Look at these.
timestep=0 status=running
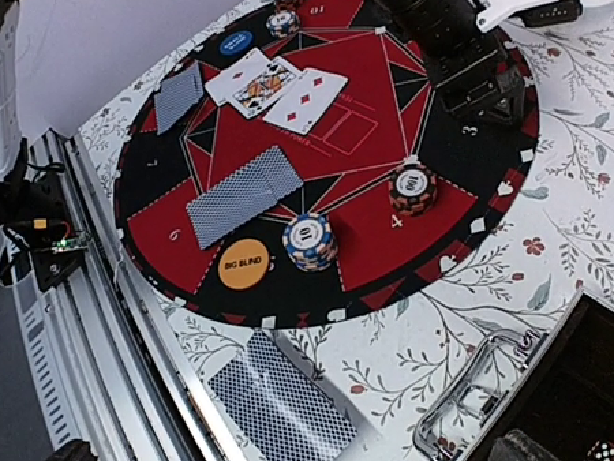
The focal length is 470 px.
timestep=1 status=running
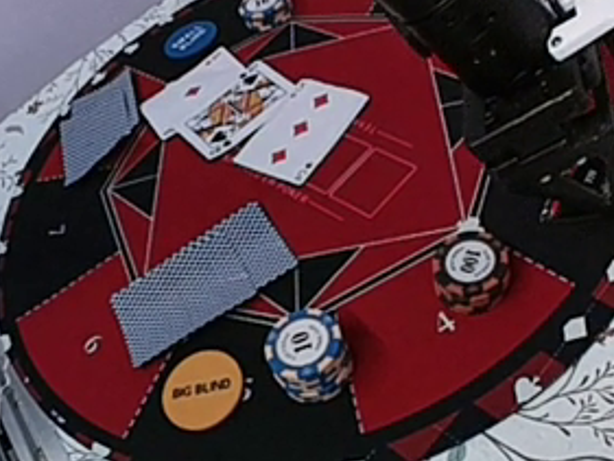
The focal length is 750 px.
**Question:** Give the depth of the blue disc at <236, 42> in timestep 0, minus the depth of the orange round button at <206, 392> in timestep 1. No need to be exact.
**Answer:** 184 millimetres

